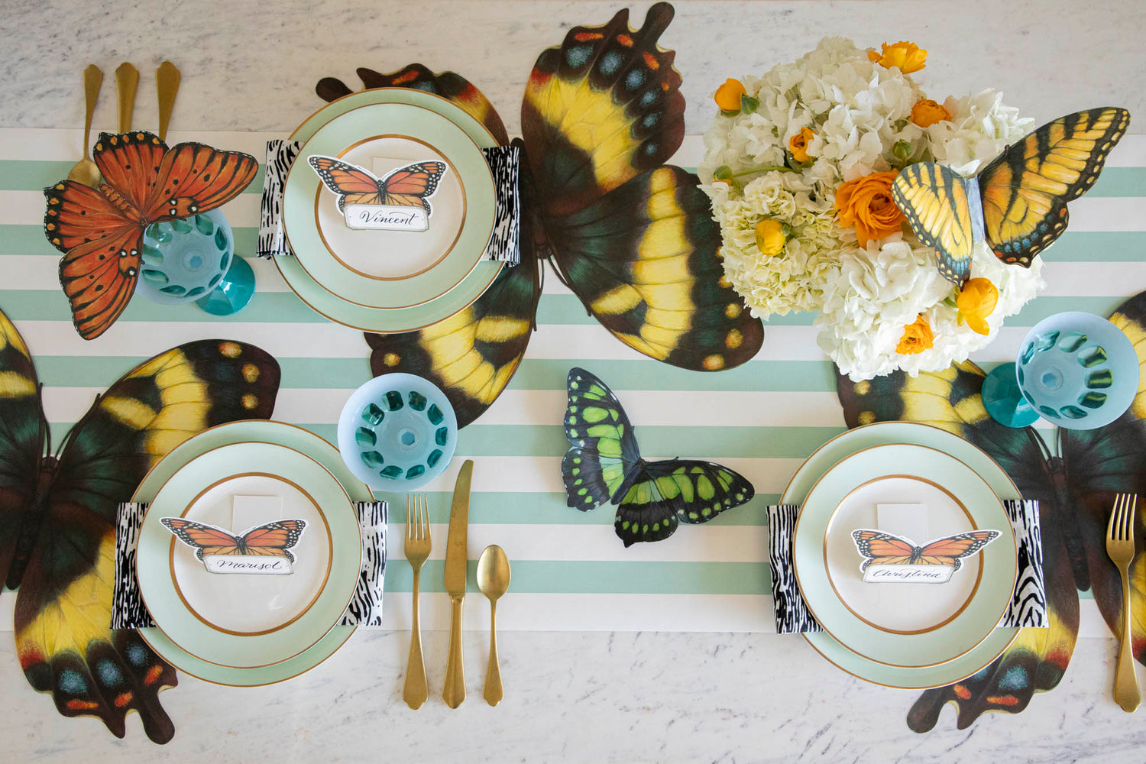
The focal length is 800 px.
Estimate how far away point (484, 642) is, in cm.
82.1
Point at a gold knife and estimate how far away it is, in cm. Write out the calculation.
Location: (458, 583)
Edges: (453, 707), (467, 459)
Span in pixels = sqrt((467 - 453)**2 + (707 - 459)**2) = 248 px
Actual span ~ 25.1 cm
Distance = focal length * actual span / span in pixels = 800 * 25.1 / 248 = 81.0 cm
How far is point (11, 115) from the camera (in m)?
0.886
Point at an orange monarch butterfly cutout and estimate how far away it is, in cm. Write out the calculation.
Location: (128, 215)
Edges: (59, 282), (202, 144)
Span in pixels = sqrt((202 - 59)**2 + (282 - 144)**2) = 199 px
Actual span ~ 17.6 cm
Distance = focal length * actual span / span in pixels = 800 * 17.6 / 199 = 70.8 cm
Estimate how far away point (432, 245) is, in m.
0.819
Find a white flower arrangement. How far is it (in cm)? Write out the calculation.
Location: (808, 213)
Edges: (781, 66), (935, 368)
Span in pixels = sqrt((935 - 781)**2 + (368 - 66)**2) = 339 px
Actual span ~ 27.8 cm
Distance = focal length * actual span / span in pixels = 800 * 27.8 / 339 = 65.6 cm
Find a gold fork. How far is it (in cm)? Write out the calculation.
Location: (416, 562)
Edges: (414, 707), (419, 493)
Span in pixels = sqrt((419 - 414)**2 + (707 - 493)**2) = 214 px
Actual span ~ 21.7 cm
Distance = focal length * actual span / span in pixels = 800 * 21.7 / 214 = 81.1 cm
